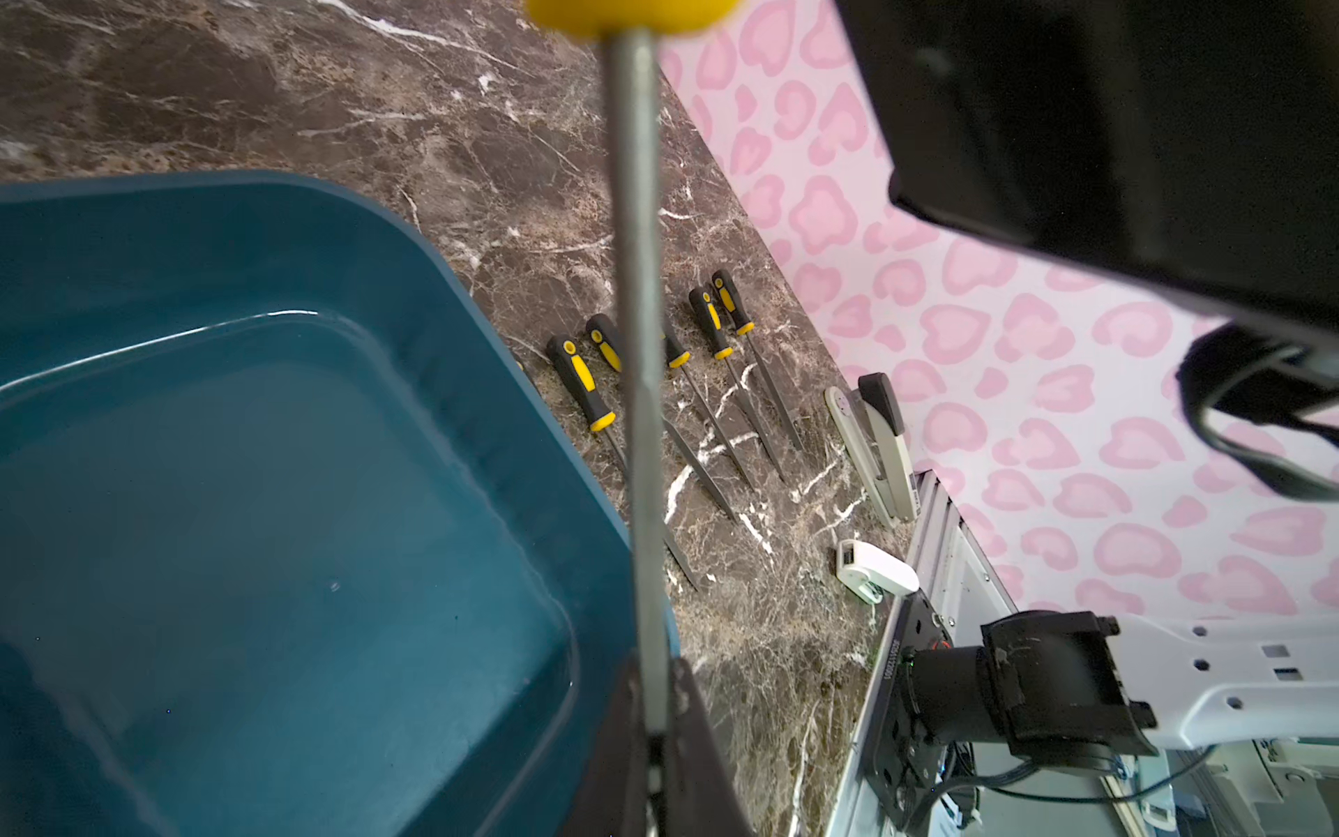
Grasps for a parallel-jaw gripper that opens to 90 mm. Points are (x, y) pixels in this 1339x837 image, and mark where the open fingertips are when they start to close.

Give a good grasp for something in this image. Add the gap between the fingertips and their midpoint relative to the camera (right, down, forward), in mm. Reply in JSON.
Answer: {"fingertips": [[682, 282], [731, 368]], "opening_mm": 83, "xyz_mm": [46, -75, 414]}

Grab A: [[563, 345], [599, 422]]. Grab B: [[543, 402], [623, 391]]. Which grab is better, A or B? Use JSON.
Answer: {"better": "B", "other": "too_narrow"}

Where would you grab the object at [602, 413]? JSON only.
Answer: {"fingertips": [[557, 391], [597, 377]]}

